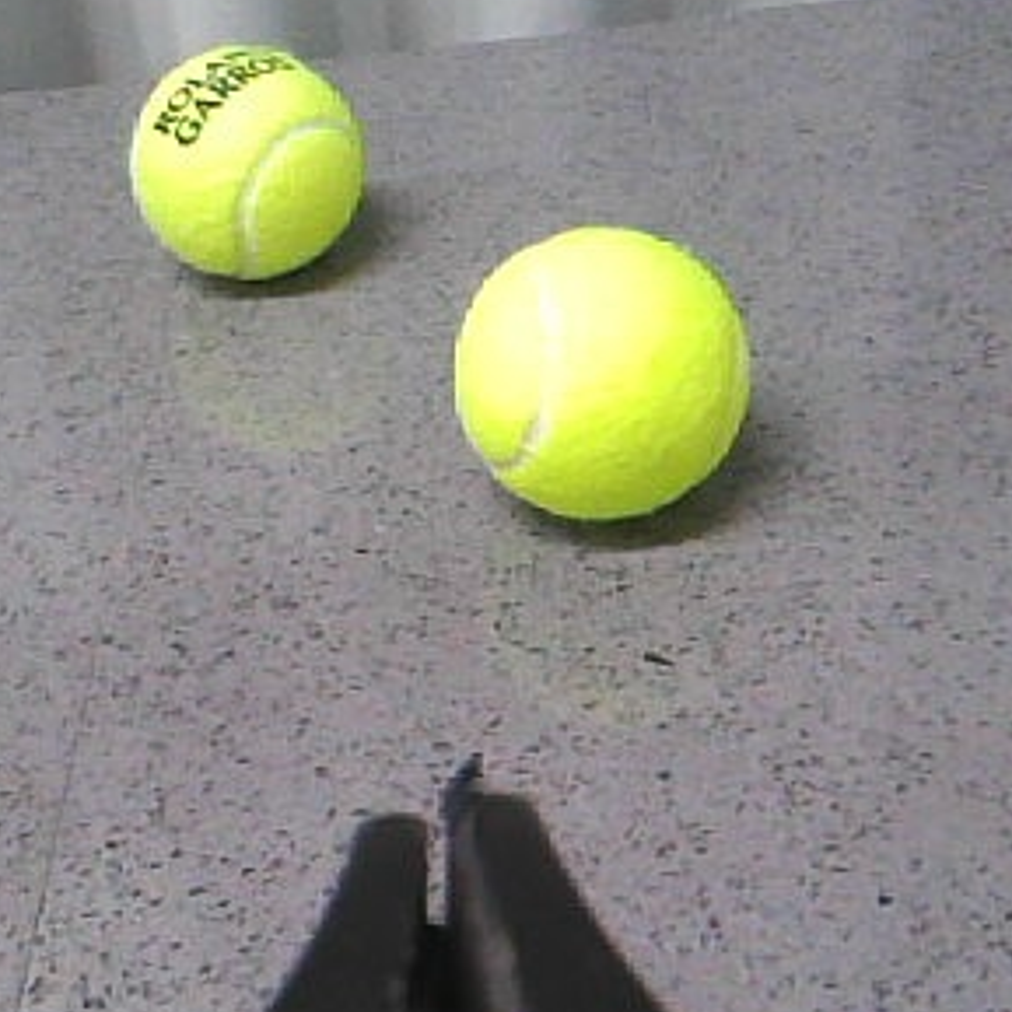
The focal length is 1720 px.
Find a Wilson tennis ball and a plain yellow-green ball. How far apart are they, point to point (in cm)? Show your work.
Wilson tennis ball: at (243, 138), depth ≈ 47.7 cm
Plain yellow-green ball: at (604, 365), depth ≈ 36.7 cm
Gap in the image plane ≈ 11.2 cm
Depth gap = 47.7 - 36.7 = 11.0 cm
Total distance = √(gap in the image plane² + depth gap²) = √(11.2² + 11.0²) = 15.7 cm
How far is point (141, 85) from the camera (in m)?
0.652
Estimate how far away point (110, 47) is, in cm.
68.6
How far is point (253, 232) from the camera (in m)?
0.487
